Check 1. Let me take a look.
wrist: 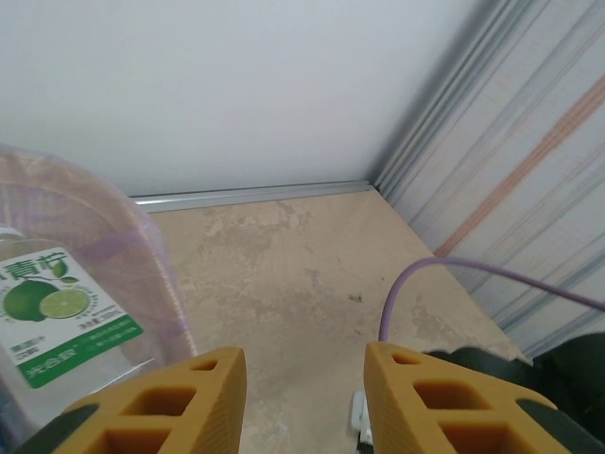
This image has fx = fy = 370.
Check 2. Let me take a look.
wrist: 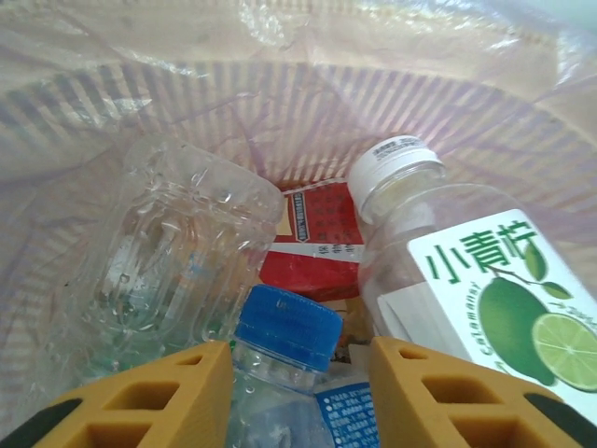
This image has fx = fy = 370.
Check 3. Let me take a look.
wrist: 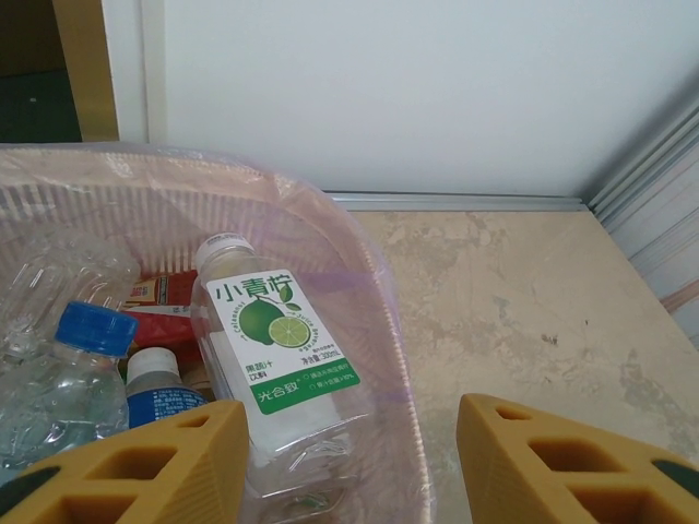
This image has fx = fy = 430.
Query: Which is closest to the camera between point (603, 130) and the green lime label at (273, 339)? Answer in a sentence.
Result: It looks like the green lime label at (273, 339) is nearer.
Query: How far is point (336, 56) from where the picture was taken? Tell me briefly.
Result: Approximately 58.2 cm.
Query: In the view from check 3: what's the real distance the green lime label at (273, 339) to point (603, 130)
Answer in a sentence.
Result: My estimate is 90.8 cm.
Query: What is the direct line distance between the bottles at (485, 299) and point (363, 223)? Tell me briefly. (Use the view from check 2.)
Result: Around 6.1 cm, point to point.
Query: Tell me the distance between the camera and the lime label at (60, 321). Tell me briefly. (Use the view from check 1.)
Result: Somewhere near 18.6 cm.
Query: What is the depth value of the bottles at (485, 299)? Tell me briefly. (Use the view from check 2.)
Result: 11.3 cm from the camera.
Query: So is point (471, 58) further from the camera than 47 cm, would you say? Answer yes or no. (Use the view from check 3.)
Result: Yes
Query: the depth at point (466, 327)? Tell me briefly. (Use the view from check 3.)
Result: 62.9 cm, roughly.
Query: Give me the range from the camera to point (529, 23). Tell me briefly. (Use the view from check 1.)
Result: Depth: 75.0 cm.
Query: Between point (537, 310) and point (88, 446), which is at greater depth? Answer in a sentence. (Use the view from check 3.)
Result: That's point (537, 310).
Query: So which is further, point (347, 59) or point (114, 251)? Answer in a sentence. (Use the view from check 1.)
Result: Point (347, 59) is further away.
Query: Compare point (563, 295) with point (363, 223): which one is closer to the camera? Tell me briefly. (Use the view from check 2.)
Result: point (563, 295)
